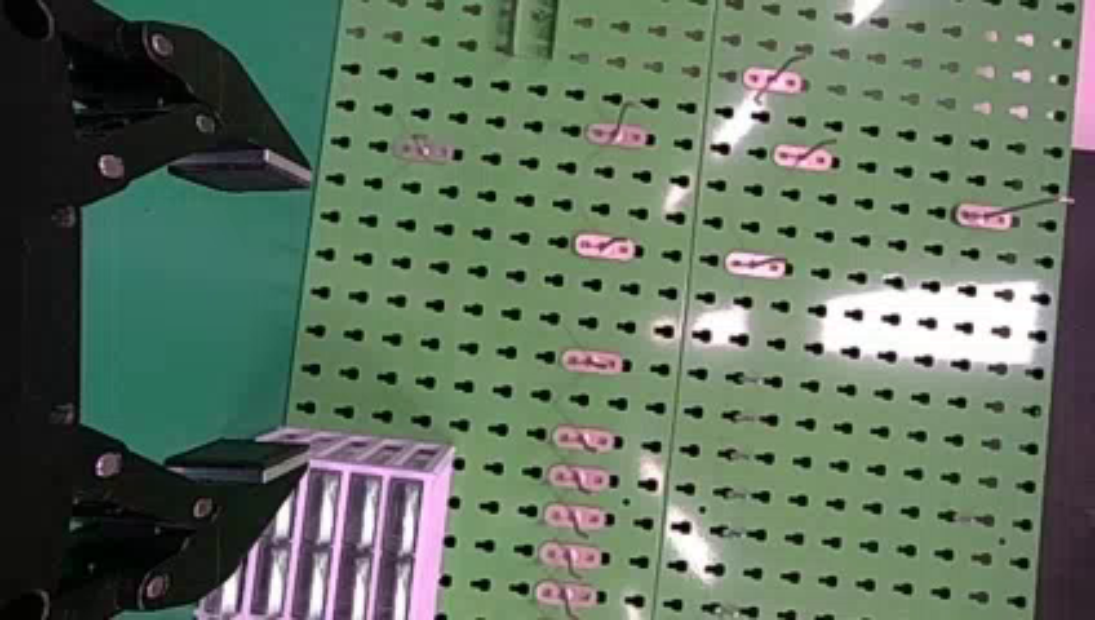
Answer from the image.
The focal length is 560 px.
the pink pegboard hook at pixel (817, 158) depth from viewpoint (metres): 0.74
